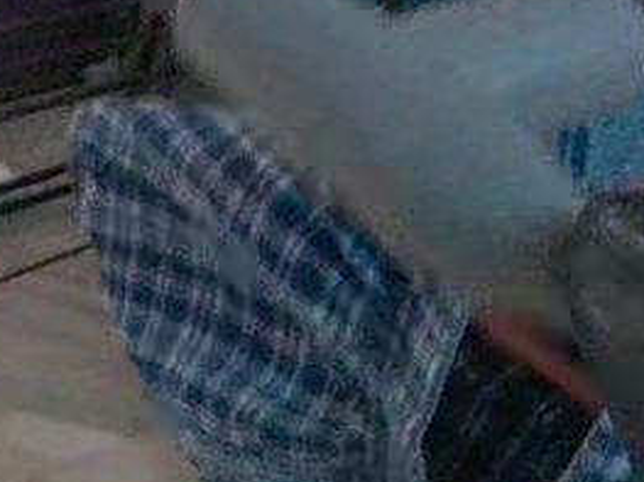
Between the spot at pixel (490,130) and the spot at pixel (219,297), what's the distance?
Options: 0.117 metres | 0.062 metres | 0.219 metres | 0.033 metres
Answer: 0.219 metres
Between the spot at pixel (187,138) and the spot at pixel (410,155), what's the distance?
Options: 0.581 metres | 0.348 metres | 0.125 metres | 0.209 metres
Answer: 0.209 metres
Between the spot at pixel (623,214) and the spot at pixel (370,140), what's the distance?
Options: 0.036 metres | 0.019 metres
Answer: 0.036 metres
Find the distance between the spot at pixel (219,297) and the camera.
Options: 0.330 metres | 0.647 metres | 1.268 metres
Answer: 0.330 metres
